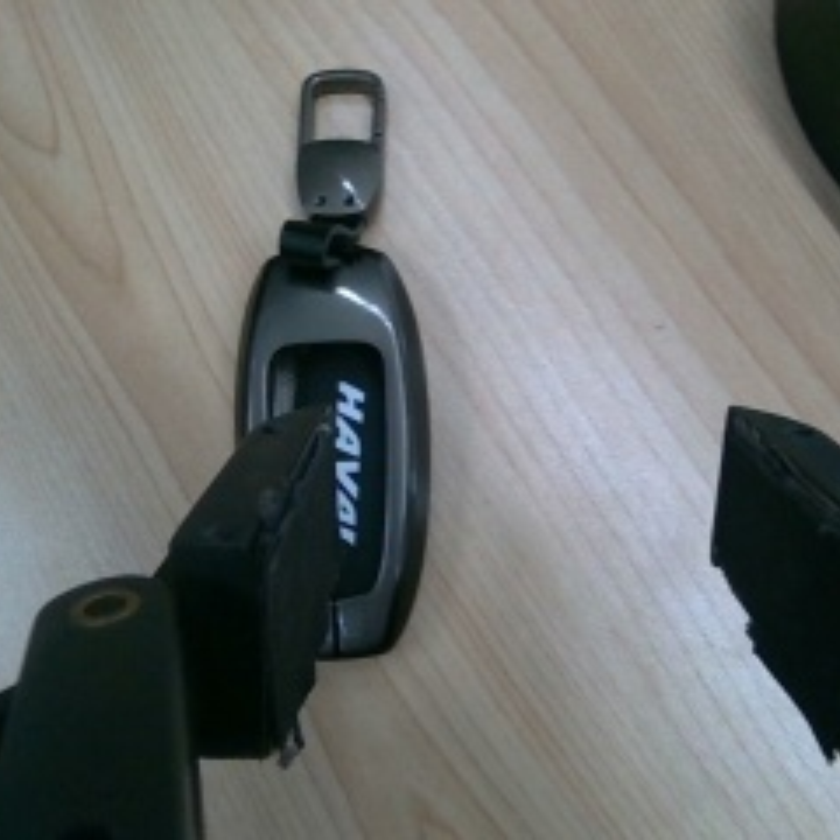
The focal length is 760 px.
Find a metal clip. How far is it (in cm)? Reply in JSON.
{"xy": [337, 162], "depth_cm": 18.2}
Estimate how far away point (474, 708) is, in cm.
16.6
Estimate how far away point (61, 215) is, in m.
0.187
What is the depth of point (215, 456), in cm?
17.6
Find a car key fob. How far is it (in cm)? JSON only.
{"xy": [327, 351], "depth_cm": 16.3}
